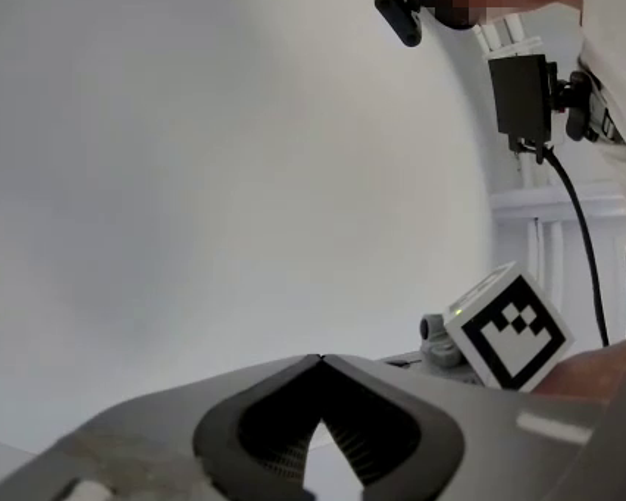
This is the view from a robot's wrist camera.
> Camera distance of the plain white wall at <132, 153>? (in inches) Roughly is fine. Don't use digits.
Nine inches.
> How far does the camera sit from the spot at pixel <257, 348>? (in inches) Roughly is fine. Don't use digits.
Fourteen inches.
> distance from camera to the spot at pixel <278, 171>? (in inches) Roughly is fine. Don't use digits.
Fourteen inches.
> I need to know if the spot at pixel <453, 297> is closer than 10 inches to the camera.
Nope.
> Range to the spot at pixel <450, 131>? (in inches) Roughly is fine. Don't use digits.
Thirty-eight inches.
